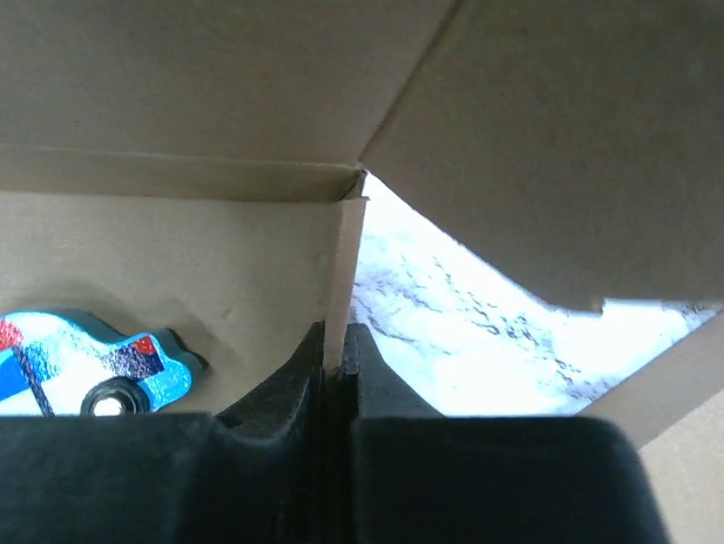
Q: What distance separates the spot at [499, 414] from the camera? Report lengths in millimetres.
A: 166 millimetres
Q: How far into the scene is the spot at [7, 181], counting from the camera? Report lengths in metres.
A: 0.134 metres
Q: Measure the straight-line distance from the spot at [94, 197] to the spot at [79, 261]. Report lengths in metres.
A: 0.020 metres
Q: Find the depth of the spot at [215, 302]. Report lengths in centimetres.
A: 14.7 centimetres
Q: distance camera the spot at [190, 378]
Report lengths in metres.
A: 0.129 metres
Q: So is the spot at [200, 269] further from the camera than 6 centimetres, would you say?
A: Yes
